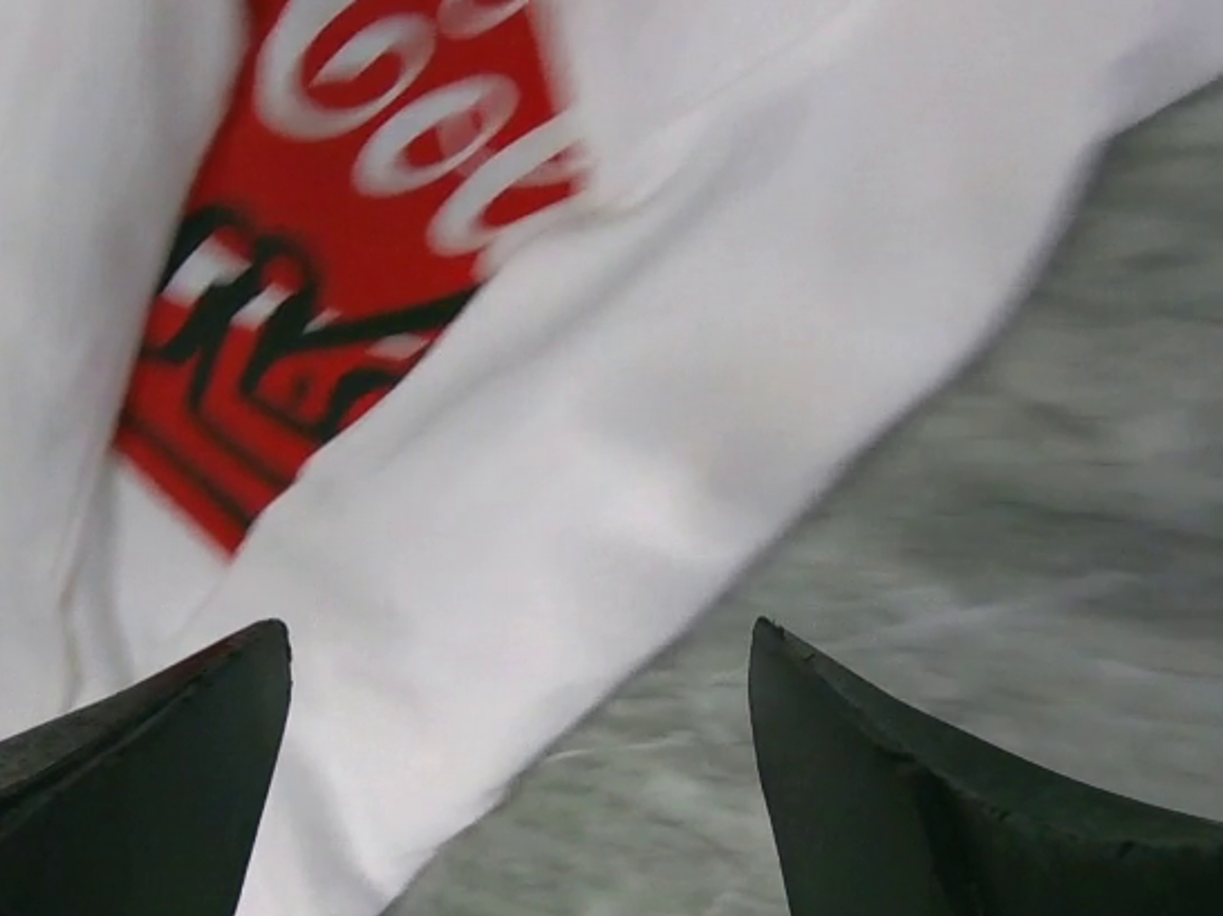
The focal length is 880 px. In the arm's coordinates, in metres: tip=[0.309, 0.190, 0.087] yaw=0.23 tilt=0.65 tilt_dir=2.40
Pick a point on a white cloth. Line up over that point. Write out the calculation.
White cloth: at (834, 189)
Going straight down, the gripper lands at: (649, 510)
Gap right in the image: about 0.035 m
Gap up in the image: about 0.072 m
Image right, in the arm's axes = (cos(yaw), sin(yaw)) = (cos(0.23), sin(0.23)) = (0.974, 0.228)
Image up, in the arm's axes = (-sin(yaw), cos(yaw)) = (-0.228, 0.974)
Move = gap right * image right + gap up * image up = 0.035 * (0.974, 0.228) + 0.072 * (-0.228, 0.974) = (0.018, 0.078) m
Target = tip + move = (0.309, 0.190) + (0.018, 0.078) = (0.327, 0.268) m
Length of the move = sqrt(0.018^2 + 0.078^2) = 0.080 m
Lined up already (within 0.02 m)? 0.080 >= 0.02, so no
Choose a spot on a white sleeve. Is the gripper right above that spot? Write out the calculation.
White sleeve: at (675, 368)
Going straight down, the gripper lands at: (649, 510)
Gap right in the image: about 0.005 m
Gap up in the image: about 0.035 m
Image right, in the arm's axes = (cos(yaw), sin(yaw)) = (cos(0.23), sin(0.23)) = (0.974, 0.228)
Image up, in the arm's axes = (-sin(yaw), cos(yaw)) = (-0.228, 0.974)
Move = gap right * image right + gap up * image up = 0.005 * (0.974, 0.228) + 0.035 * (-0.228, 0.974) = (-0.003, 0.035) m
Target = tip + move = (0.309, 0.190) + (-0.003, 0.035) = (0.306, 0.225) m
Length of the move = sqrt((-0.003)^2 + 0.035^2) = 0.035 m
Lined up (within 0.02 m)? 0.035 >= 0.02, so no
